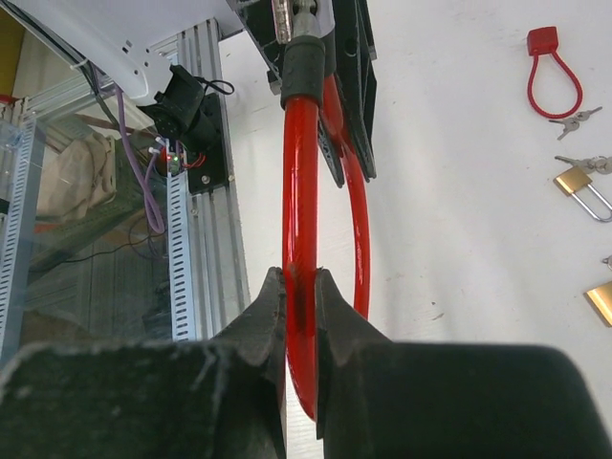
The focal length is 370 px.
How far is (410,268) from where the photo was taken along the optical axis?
0.47 metres

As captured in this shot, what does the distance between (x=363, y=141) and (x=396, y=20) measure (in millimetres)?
501

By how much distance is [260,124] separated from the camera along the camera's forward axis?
62.4cm

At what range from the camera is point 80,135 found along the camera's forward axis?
3.261ft

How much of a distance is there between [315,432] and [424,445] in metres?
0.46

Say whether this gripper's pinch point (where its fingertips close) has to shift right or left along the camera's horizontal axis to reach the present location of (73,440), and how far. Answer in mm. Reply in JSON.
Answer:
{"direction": "left", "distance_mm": 17}

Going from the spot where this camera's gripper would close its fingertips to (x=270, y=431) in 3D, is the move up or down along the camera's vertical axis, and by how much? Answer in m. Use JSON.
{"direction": "down", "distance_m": 0.017}

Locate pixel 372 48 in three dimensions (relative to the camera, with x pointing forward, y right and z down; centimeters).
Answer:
(25.4, 4.5, -12.6)

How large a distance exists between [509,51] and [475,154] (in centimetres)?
17.7

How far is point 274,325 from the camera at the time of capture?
0.287 feet

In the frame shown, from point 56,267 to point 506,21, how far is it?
39.23 inches

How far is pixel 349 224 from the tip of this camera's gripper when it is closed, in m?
0.37

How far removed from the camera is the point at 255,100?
2.120 ft

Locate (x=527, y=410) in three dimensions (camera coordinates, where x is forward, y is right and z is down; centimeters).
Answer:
(3.1, 1.9, 1.5)

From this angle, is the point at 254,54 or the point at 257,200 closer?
the point at 257,200

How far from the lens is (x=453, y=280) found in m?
0.45

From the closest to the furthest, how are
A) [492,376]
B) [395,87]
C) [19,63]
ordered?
[492,376], [395,87], [19,63]

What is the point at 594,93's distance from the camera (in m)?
0.47

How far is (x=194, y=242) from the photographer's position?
0.58m

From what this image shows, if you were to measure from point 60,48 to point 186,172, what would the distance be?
416 millimetres

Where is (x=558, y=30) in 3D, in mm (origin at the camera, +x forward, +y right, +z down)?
(521, 356, -286)

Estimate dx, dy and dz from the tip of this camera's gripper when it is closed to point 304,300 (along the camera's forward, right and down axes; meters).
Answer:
(-0.017, 0.000, 0.007)

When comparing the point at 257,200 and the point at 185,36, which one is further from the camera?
the point at 185,36

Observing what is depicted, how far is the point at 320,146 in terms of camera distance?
238 millimetres

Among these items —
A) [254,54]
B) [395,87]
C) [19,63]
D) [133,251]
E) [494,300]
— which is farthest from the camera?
[19,63]

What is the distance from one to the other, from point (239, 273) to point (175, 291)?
107mm
